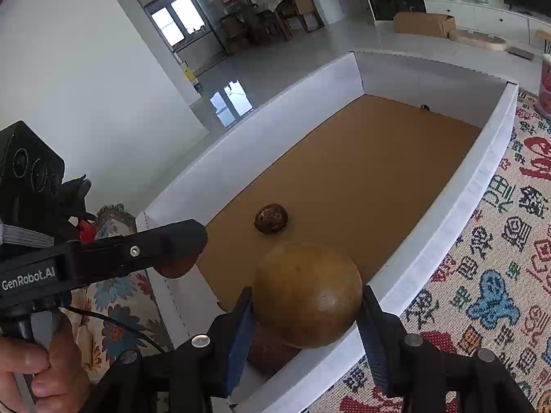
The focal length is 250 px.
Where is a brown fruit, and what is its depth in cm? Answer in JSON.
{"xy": [308, 300], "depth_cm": 9.2}
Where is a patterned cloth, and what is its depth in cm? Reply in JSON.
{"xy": [507, 314], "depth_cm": 16.7}
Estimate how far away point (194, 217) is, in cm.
34.6
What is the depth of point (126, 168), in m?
1.496
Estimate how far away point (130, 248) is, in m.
0.088
